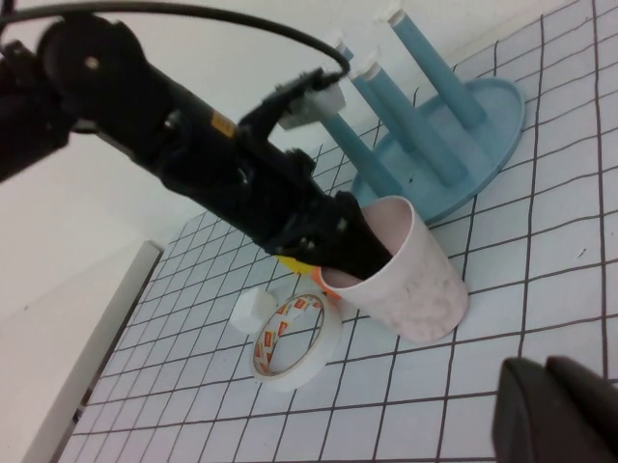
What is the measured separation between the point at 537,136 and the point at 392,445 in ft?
0.775

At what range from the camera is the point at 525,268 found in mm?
350

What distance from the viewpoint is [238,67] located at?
595 millimetres

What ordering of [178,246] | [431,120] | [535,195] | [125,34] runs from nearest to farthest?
[125,34] → [535,195] → [431,120] → [178,246]

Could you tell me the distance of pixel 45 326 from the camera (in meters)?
0.849

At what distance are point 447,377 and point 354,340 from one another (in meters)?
0.085

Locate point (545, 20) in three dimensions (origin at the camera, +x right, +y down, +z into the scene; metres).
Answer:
(0.206, -0.185, 0.496)

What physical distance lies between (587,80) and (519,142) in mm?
62

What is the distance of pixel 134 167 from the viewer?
721mm

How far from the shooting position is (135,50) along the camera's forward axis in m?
0.282

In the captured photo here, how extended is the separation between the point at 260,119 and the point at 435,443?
0.663ft

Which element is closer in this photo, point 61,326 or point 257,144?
point 257,144

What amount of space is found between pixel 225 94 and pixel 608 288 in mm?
435

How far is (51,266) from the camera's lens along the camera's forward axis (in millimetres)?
899

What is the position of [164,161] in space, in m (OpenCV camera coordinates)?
(-0.071, -0.040, 0.303)

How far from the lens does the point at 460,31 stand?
1.749 ft

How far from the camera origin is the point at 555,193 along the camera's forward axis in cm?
37.1

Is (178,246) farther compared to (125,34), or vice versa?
(178,246)

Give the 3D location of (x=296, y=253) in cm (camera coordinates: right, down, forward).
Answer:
(-0.3, 0.9, 34.4)

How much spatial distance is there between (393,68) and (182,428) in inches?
15.01

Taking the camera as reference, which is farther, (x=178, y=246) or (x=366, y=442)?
(x=178, y=246)

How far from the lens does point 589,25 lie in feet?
1.483

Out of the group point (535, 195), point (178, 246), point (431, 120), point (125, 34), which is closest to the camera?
point (125, 34)
